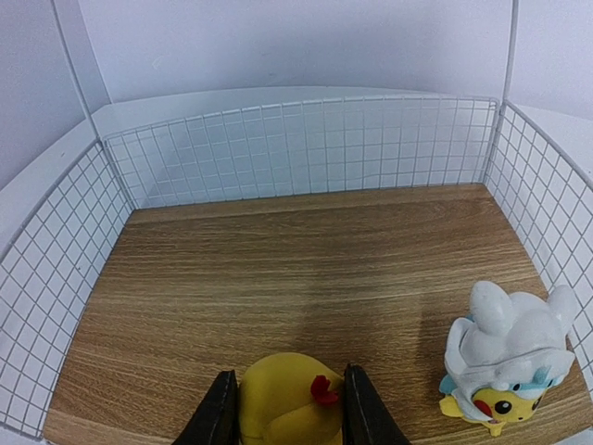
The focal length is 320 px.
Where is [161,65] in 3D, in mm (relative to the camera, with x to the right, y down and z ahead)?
(-240, -295, 514)

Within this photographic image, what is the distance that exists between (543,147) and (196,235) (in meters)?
0.234

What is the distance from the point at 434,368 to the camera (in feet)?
0.418

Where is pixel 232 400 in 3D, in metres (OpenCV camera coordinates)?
(-0.017, 0.052, 0.082)

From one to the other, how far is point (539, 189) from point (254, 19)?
1.459 ft

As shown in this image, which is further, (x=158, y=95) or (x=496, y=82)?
(x=158, y=95)

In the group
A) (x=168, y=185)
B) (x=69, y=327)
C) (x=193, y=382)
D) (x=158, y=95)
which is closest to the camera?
(x=193, y=382)

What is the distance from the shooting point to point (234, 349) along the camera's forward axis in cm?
14.9

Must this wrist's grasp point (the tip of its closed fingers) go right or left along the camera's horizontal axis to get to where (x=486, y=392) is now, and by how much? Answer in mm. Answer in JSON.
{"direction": "right", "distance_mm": 61}

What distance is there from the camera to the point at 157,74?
531mm

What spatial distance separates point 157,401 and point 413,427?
119mm

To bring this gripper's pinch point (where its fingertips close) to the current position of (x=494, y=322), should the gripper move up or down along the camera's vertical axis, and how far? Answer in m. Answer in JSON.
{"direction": "up", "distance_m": 0.022}

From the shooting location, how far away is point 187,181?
23.2 centimetres

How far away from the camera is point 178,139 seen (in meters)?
0.211

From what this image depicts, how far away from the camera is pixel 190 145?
0.702ft

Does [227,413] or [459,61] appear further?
[459,61]

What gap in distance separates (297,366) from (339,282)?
0.281 feet

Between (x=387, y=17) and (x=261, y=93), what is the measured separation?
0.215m

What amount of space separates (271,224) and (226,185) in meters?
0.049

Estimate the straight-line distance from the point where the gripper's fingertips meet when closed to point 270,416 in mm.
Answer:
15

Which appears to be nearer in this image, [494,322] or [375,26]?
[494,322]

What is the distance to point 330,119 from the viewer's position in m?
0.199

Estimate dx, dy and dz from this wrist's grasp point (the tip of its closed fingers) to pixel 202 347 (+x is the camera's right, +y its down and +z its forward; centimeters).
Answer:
(-4.4, 1.2, 5.8)

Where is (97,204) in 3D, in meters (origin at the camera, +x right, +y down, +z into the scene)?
(-0.141, -0.014, 0.205)

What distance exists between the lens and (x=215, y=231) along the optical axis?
8.50 inches

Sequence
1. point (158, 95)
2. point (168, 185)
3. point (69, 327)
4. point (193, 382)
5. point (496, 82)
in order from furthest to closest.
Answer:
point (158, 95)
point (496, 82)
point (168, 185)
point (69, 327)
point (193, 382)

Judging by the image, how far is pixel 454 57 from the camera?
36.8 cm
